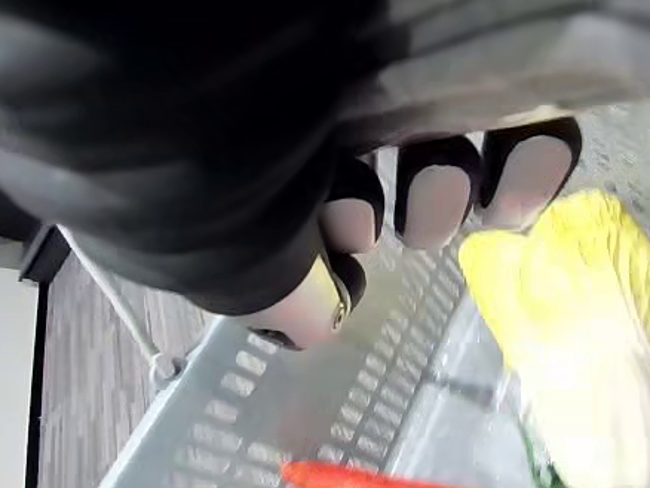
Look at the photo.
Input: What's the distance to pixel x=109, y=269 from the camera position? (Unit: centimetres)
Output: Approx. 7.8 cm
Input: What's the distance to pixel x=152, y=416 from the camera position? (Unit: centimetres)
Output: Approx. 21.8 cm
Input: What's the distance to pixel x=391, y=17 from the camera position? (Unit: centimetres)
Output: Approx. 6.1 cm
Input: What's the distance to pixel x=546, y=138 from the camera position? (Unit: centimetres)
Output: Approx. 8.8 cm
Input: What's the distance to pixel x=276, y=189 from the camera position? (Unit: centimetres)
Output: Approx. 6.9 cm
